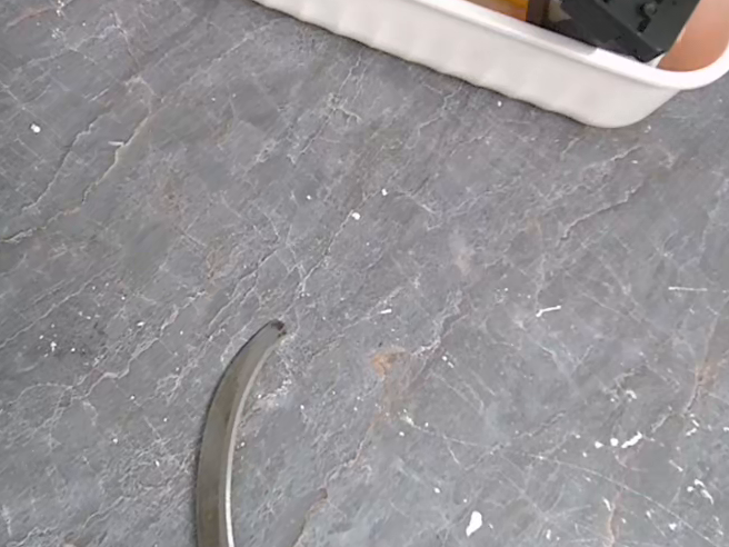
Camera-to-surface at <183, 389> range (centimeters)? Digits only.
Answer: 35.2
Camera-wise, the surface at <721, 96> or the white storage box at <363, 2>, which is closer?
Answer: white storage box at <363, 2>
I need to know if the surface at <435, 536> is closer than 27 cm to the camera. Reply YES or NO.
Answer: NO
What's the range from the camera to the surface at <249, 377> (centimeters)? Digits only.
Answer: 36.0
